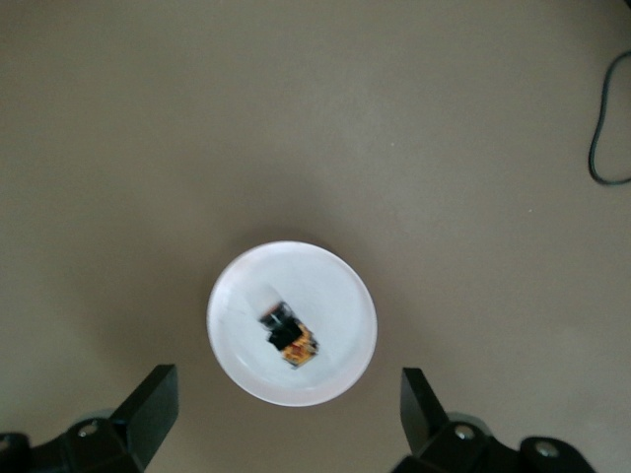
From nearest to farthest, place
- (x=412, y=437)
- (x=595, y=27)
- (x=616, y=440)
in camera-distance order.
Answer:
(x=412, y=437) → (x=595, y=27) → (x=616, y=440)

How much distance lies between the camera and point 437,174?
0.405 meters

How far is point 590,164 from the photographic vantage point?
15.33 inches

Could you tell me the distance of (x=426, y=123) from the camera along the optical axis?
0.401m

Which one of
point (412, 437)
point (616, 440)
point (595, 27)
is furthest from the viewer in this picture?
point (616, 440)

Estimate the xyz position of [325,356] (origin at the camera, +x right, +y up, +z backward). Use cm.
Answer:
(0.9, -13.3, -43.0)

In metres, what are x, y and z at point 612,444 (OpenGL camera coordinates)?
(0.322, -0.226, -0.414)

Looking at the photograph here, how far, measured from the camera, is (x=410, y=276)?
0.417m

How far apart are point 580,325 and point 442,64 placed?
1.033 ft

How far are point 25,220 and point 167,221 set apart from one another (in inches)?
7.00

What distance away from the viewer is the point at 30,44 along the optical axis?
43.1cm

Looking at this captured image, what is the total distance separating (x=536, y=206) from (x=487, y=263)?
78mm

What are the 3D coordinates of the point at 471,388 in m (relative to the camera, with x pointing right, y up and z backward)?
(0.172, -0.168, -0.423)

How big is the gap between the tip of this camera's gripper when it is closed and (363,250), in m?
0.267

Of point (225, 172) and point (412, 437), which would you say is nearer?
point (412, 437)

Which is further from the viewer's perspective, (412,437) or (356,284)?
(356,284)

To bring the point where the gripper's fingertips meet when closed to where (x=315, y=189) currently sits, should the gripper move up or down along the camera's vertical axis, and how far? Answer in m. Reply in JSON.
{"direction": "up", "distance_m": 0.113}

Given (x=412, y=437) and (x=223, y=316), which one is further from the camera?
(x=223, y=316)

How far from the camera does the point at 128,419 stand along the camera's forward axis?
113 millimetres

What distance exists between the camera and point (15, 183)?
1.471 feet

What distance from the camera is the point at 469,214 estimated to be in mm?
406

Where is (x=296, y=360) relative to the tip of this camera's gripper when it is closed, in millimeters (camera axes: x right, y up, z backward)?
(-12, -72, -246)

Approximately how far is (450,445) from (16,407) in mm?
580

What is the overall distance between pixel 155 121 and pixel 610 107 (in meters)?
0.482

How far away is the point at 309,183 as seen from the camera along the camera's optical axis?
418 millimetres

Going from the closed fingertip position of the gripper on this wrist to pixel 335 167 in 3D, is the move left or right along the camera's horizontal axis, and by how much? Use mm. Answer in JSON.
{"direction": "right", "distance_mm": 30}

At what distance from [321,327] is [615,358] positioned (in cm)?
31.7
